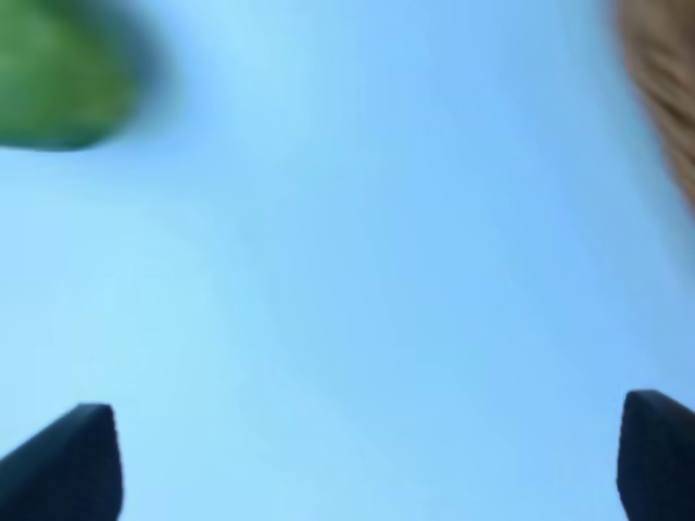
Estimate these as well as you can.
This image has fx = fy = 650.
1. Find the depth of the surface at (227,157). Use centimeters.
Roughly 23.7 cm from the viewpoint.
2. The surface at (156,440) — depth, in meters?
The surface at (156,440) sits about 0.269 m away.
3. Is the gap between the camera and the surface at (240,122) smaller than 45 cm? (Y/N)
Y
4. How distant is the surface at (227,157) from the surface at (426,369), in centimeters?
Close to 11.4 cm.
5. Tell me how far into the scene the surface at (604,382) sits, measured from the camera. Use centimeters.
Its depth is about 27.0 cm.
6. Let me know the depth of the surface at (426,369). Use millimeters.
Maybe 265 mm.
